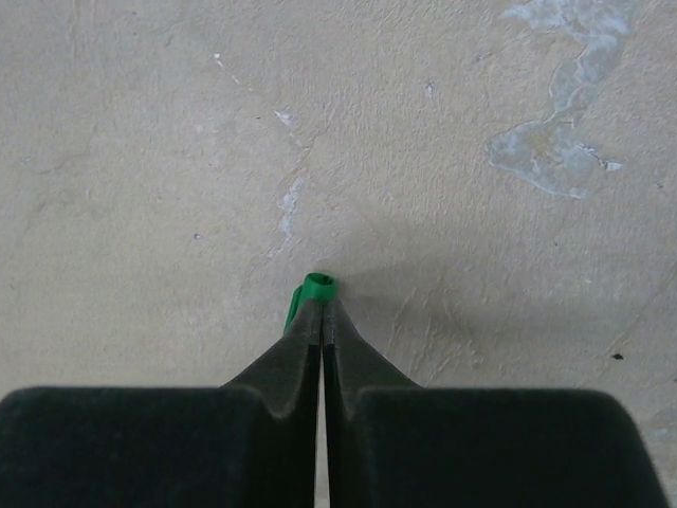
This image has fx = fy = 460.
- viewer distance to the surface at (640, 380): 15.2 cm
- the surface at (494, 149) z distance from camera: 13.8 cm
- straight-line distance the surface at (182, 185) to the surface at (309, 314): 7.0 cm
